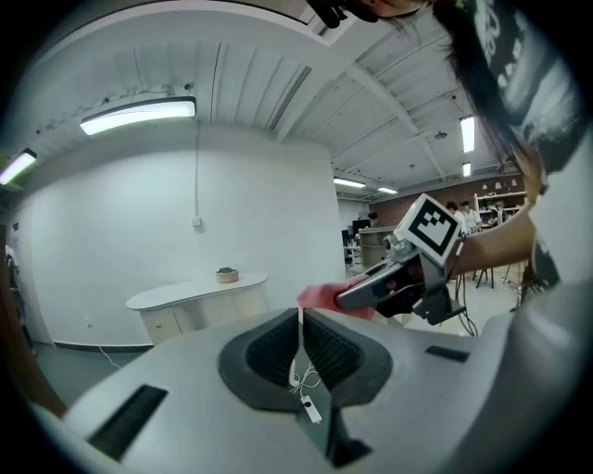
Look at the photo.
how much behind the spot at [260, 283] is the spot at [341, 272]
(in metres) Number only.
1.15

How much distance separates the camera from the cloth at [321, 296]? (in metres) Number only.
0.18

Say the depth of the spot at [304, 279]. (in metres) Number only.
1.83

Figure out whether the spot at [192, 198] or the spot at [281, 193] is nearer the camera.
spot at [192, 198]

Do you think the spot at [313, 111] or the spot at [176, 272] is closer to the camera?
spot at [176, 272]

